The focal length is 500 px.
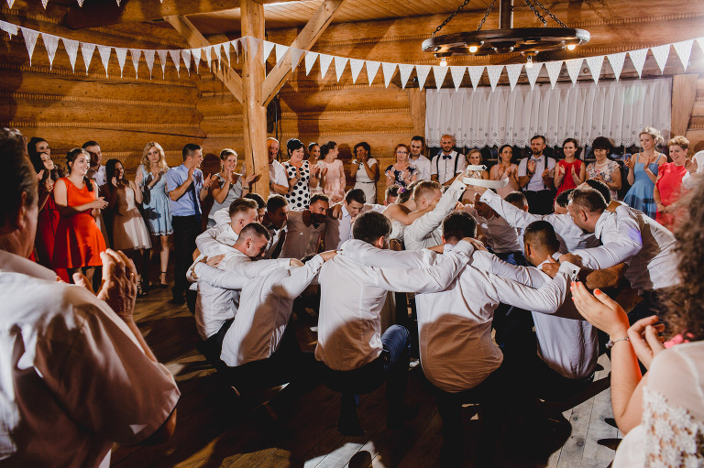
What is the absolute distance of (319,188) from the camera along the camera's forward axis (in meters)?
6.51

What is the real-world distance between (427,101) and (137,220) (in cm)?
435

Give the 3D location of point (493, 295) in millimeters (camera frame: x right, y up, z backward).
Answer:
(658, -285, -2330)

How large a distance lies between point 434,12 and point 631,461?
703cm

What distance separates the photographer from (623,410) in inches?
45.0

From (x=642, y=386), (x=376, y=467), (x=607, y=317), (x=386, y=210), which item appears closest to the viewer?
(x=642, y=386)

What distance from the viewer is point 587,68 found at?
625cm

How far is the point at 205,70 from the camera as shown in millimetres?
8250

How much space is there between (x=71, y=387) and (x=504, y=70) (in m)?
6.87

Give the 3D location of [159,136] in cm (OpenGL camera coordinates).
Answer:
(-294, 149, -769)

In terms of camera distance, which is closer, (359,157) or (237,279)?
(237,279)

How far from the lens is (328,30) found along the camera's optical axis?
24.9ft

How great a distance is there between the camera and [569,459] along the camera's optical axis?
8.04ft

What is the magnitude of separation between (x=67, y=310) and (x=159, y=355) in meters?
3.14

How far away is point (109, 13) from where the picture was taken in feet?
20.4

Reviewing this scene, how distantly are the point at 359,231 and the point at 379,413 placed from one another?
111cm

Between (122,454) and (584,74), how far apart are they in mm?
6381

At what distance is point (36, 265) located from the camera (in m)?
0.99

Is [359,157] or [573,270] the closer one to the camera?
[573,270]

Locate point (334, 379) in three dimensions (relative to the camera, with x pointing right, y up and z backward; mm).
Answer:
(-91, -741, -2551)

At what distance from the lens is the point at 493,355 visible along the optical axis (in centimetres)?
237

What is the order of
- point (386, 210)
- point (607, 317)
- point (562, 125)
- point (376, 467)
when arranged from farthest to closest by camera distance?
point (562, 125)
point (386, 210)
point (376, 467)
point (607, 317)

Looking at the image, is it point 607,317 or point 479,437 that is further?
point 479,437
